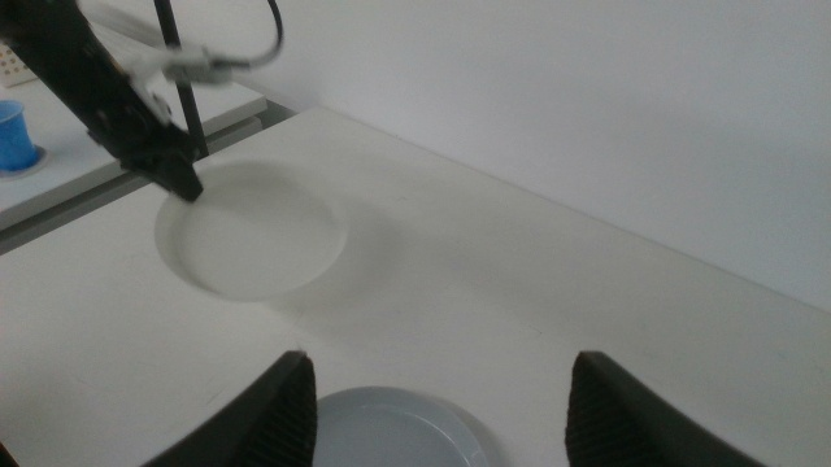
The white bowl at column 253, row 240: how wide? Tell me briefly. The white bowl at column 253, row 240: about 17.1 cm.
Depth check: which is nearer the camera, the blue cup or the grey bowl at column 388, row 430? Tell me briefly. The grey bowl.
